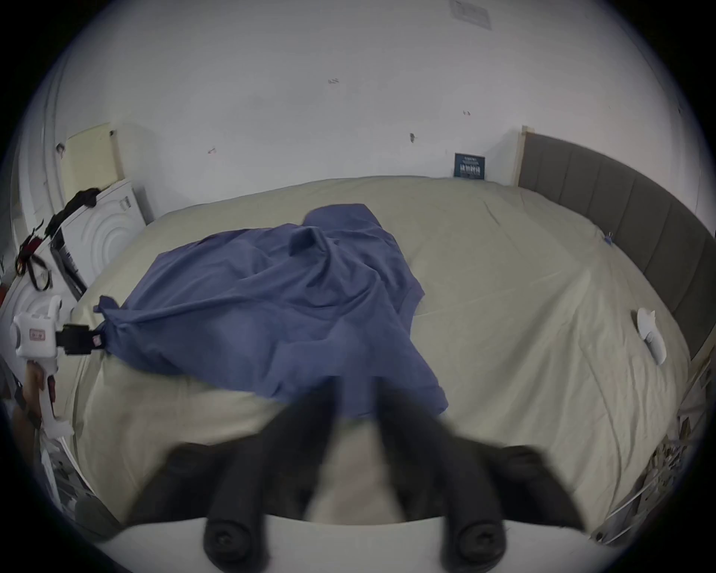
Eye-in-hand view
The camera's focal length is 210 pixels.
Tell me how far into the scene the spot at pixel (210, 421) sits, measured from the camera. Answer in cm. 15.1 cm
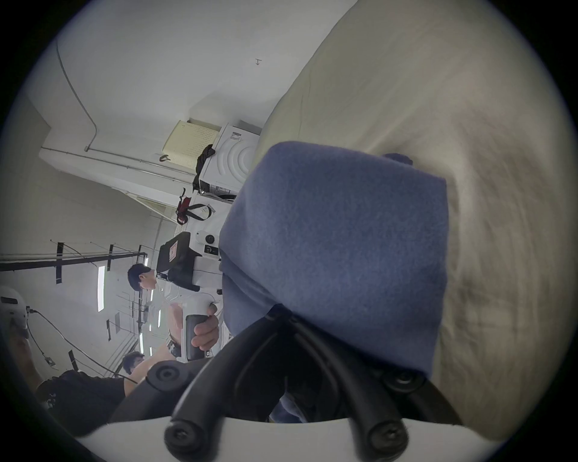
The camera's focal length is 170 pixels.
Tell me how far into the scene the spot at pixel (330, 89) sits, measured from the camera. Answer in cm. 18.7 cm
